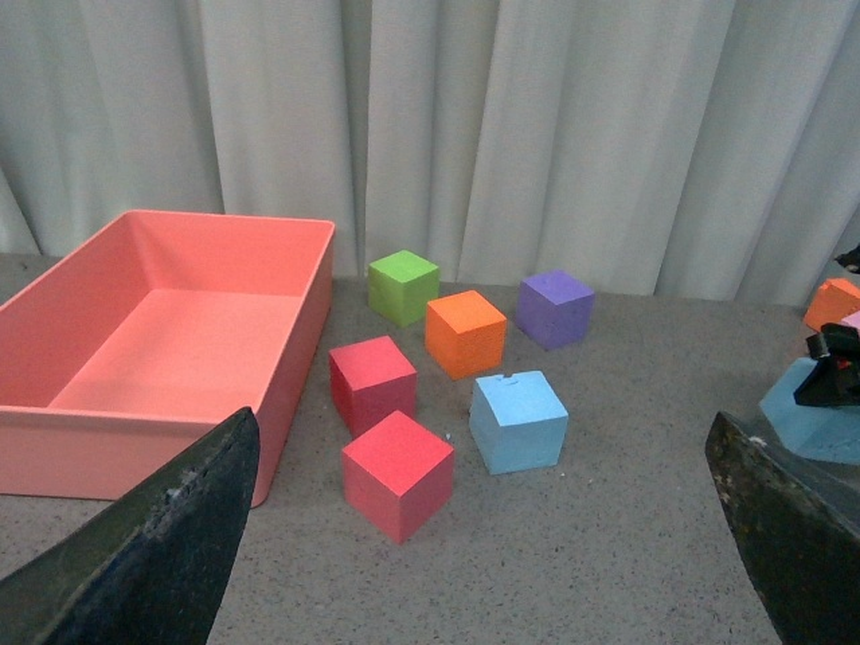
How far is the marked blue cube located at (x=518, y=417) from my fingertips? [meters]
Close to 0.329 meters.

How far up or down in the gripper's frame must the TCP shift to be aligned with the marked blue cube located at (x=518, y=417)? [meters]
It's 0.203 meters down in the gripper's frame.

